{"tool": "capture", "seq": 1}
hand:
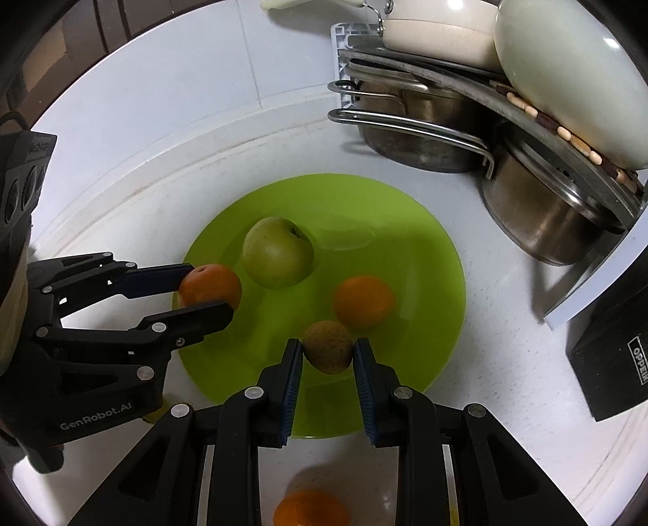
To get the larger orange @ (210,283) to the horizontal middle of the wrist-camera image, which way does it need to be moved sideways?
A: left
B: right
B
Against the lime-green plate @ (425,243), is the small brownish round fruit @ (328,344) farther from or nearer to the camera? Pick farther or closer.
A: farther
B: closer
B
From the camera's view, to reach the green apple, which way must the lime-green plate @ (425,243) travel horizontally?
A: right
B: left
B
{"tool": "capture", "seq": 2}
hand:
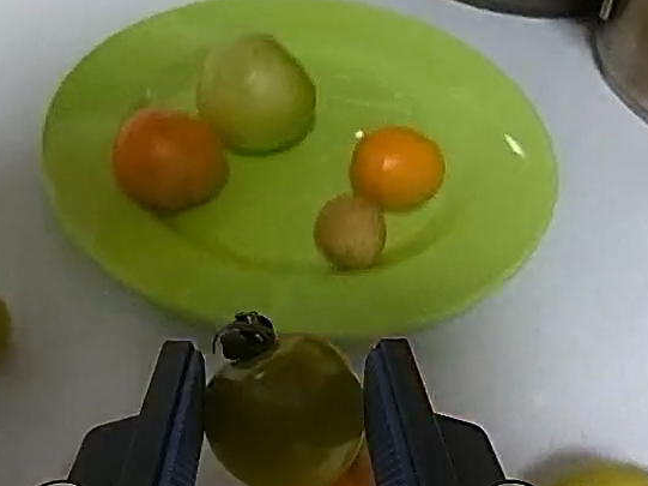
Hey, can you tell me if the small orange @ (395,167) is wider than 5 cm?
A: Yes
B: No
B
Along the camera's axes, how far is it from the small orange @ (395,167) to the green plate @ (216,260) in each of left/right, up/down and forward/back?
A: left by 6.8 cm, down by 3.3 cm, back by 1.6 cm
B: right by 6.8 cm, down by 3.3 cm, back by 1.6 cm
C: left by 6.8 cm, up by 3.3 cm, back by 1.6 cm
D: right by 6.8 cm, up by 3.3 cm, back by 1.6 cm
A
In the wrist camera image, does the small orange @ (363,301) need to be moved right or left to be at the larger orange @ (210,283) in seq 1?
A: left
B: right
A
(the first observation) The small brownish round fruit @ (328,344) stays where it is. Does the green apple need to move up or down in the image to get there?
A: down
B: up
A
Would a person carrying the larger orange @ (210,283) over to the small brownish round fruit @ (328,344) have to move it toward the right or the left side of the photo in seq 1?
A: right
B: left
A
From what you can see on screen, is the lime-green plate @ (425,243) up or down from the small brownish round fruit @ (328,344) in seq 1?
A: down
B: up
B
